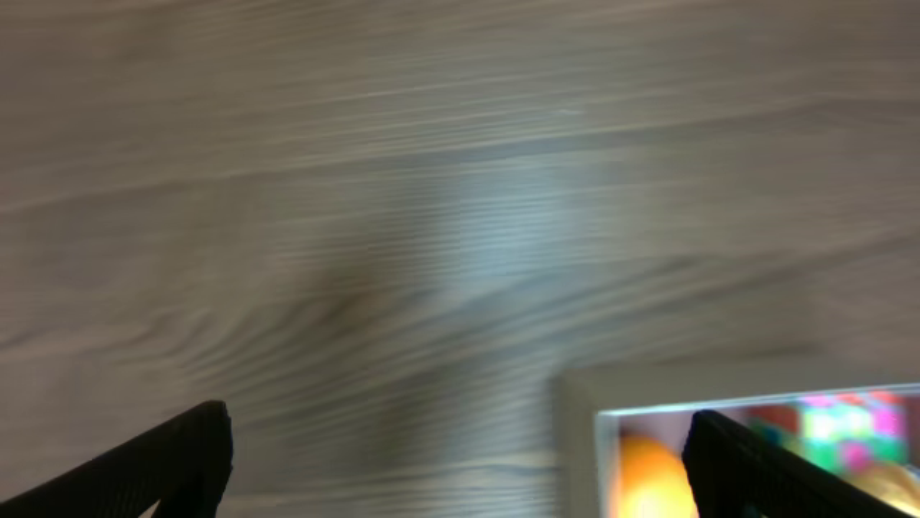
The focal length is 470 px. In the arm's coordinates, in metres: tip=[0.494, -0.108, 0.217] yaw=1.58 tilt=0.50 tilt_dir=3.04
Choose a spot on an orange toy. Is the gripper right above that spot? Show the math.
Orange toy: at (650, 488)
Going straight down, the gripper lands at: (441, 322)
Error right in the image ~ 0.118 m
Error up in the image ~ -0.088 m
Image right, in the arm's axes = (cos(yaw), sin(yaw)) = (cos(1.58), sin(1.58)) = (-0.009, 1.000)
Image up, in the arm's axes = (-sin(yaw), cos(yaw)) = (-1.000, -0.009)
Move = error right * image right + error up * image up = 0.118 * (-0.009, 1.000) + (-0.088) * (-1.000, -0.009) = (0.087, 0.119) m
Goal = tip + move = (0.494, -0.108) + (0.087, 0.119) = (0.581, 0.011) m
Distance to move = sqrt(0.087**2 + 0.119**2) = 0.147 m
Lined up (within 0.02 m)? 0.147 >= 0.02, so no
